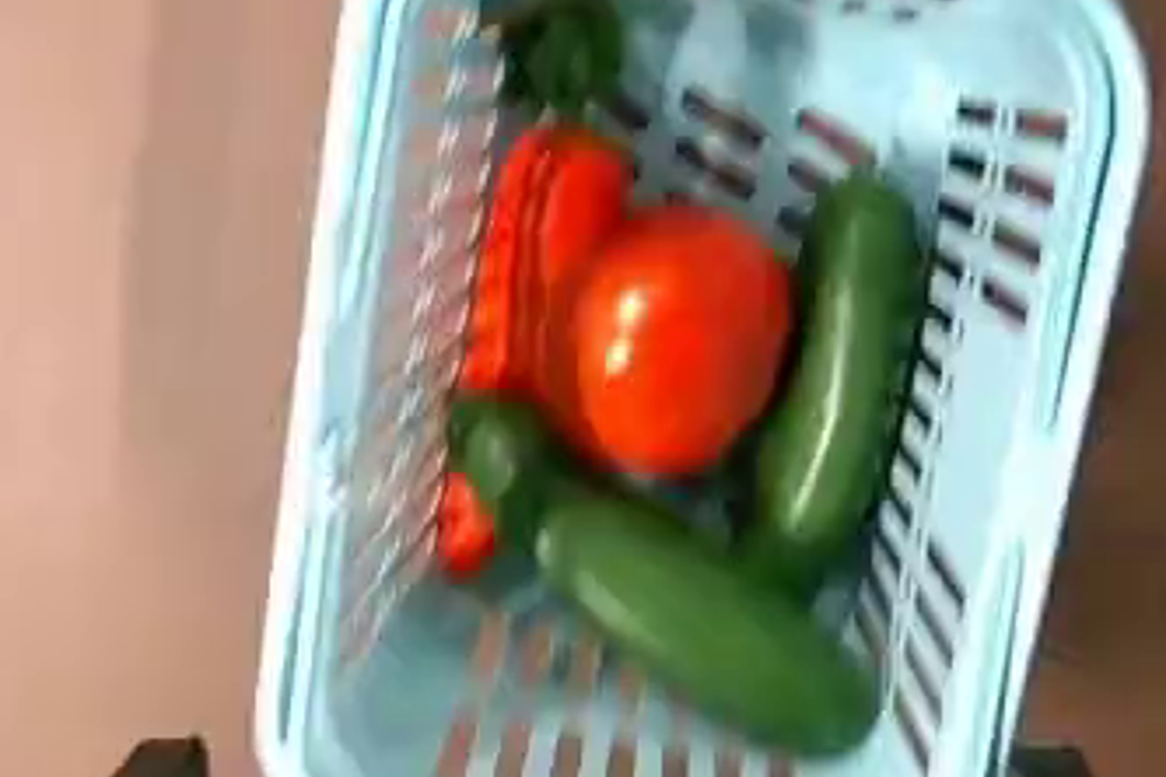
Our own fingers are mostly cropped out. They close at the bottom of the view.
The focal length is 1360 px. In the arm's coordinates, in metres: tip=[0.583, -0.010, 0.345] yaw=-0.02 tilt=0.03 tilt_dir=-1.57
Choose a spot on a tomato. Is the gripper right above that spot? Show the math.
Tomato: pixel (681, 337)
Going straight down, the gripper lands at: (669, 330)
Gap right in the picture ≈ 0.004 m
Gap up in the picture ≈ -0.003 m
Picture right, in the arm's axes = (cos(yaw), sin(yaw)) = (cos(-0.02), sin(-0.02)) = (1.000, -0.020)
Picture up, in the arm's axes = (-sin(yaw), cos(yaw)) = (0.020, 1.000)
Move = gap right × picture right + gap up × picture up = 0.004 × (1.000, -0.020) + (-0.003) × (0.020, 1.000) = (0.004, -0.003) m
Goal = tip + move = (0.583, -0.010) + (0.004, -0.003) = (0.587, -0.013) m
Length of the move = √(0.004² + (-0.003)²) = 0.005 m
Lined up (within 0.02 m)? 0.005 < 0.02, so yes
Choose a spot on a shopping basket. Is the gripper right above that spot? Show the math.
Shopping basket: pixel (386, 190)
Going straight down, the gripper lands at: (669, 330)
Gap right in the picture ≈ -0.070 m
Gap up in the picture ≈ 0.050 m
Picture right, in the arm's axes = (cos(yaw), sin(yaw)) = (cos(-0.02), sin(-0.02)) = (1.000, -0.020)
Picture up, in the arm's axes = (-sin(yaw), cos(yaw)) = (0.020, 1.000)
Move = gap right × picture right + gap up × picture up = -0.070 × (1.000, -0.020) + 0.050 × (0.020, 1.000) = (-0.069, 0.051) m
Goal = tip + move = (0.583, -0.010) + (-0.069, 0.051) = (0.514, 0.041) m
Length of the move = √((-0.069)² + 0.051²) = 0.086 m
Lined up (within 0.02 m)? 0.086 ≥ 0.02, so no
